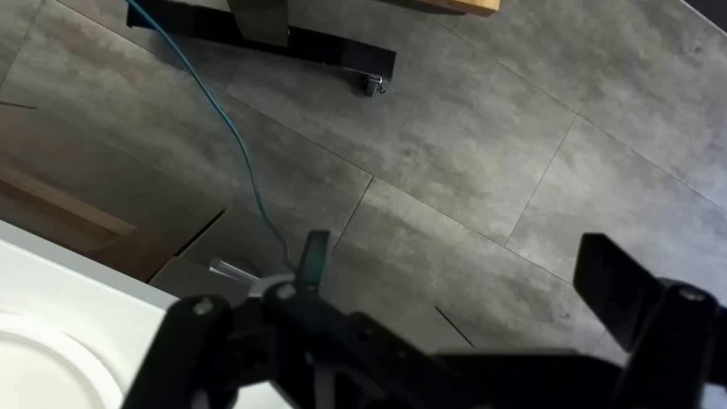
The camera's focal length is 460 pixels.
1. What's the range from the camera to the plate at (67, 356)?
Options: 0.38 m | 0.61 m | 0.98 m
0.38 m
2. For this image, determine the depth of the point at (289, 153).
Options: 0.82 m | 1.40 m | 0.48 m
1.40 m
3. How far is it from the point at (700, 120) over to the plate at (67, 356)?
Options: 1.93 m | 3.70 m
1.93 m
4. How far is the point at (690, 73) from where the picture was taken?
Options: 3.35 m | 0.75 m | 1.58 m | 0.35 m
1.58 m
5. What is the distance between the camera and the point at (450, 148)?
Options: 1.48 m | 2.07 m
1.48 m
6. please estimate depth for the point at (476, 278)
Options: 15.96 m | 1.54 m | 3.36 m | 7.32 m
1.54 m
